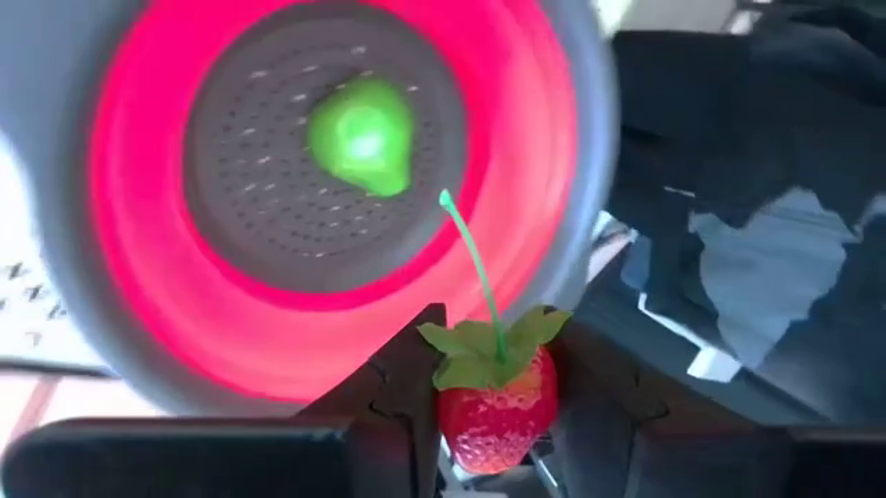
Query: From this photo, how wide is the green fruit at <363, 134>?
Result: approximately 4.7 cm
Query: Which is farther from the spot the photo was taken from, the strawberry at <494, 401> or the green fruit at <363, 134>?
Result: the green fruit
